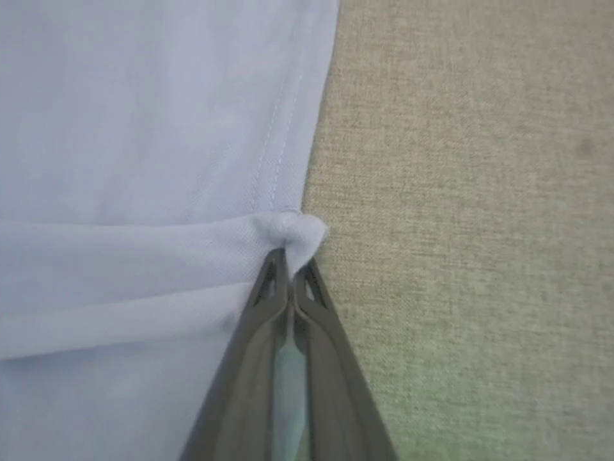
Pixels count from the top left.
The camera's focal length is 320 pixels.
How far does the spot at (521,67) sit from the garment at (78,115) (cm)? 17.3 cm
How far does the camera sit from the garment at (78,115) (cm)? 11.4 cm
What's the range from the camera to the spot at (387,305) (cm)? 9.8 cm
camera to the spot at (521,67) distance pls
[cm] 12.8 cm
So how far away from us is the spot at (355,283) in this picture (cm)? 10.0 cm
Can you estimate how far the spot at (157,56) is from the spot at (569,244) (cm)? 16.3 cm
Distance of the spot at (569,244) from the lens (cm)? 10.6 cm
